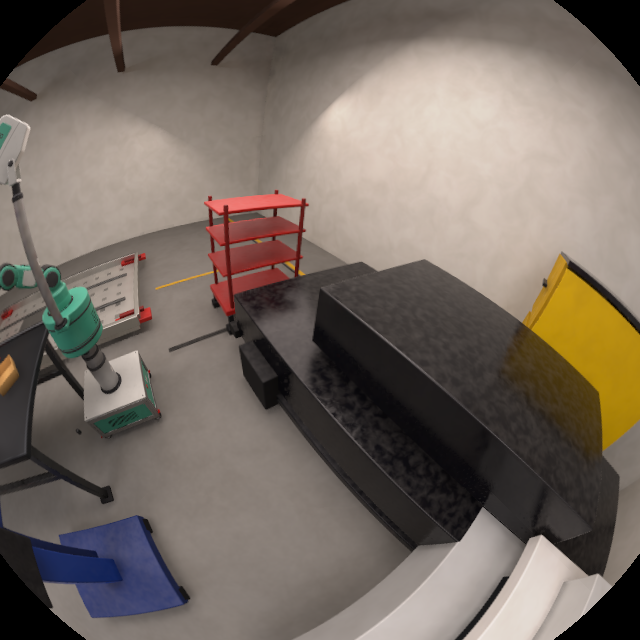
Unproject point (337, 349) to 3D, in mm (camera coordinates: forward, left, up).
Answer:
(1182, -87, -147)

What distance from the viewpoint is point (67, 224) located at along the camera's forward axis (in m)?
2.687

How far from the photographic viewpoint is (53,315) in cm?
60.4

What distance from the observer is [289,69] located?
2.938 meters

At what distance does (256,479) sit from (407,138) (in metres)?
3.657

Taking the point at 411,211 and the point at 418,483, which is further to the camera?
the point at 411,211

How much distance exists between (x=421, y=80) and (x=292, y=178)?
121.88 inches

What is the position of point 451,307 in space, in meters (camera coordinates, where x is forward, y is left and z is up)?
(1.180, -0.725, 0.069)

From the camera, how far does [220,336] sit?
2.186 metres

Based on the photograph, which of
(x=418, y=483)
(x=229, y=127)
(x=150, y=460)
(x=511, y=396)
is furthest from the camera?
(x=229, y=127)

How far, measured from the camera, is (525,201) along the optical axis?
58.16 inches

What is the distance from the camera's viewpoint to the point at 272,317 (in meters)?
1.576

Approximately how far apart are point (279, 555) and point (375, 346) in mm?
1321

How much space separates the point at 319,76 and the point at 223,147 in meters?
2.715

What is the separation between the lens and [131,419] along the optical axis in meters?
1.215

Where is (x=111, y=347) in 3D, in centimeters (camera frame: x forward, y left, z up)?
(179.3, 215.4, -28.4)

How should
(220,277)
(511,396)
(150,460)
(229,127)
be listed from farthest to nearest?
(229,127), (220,277), (150,460), (511,396)

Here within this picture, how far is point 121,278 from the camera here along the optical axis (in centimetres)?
252.7

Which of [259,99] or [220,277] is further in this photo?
[259,99]

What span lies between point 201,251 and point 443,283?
12.145 feet

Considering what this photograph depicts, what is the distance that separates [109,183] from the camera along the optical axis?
2.966 meters

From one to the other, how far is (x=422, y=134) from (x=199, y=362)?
11.146 ft
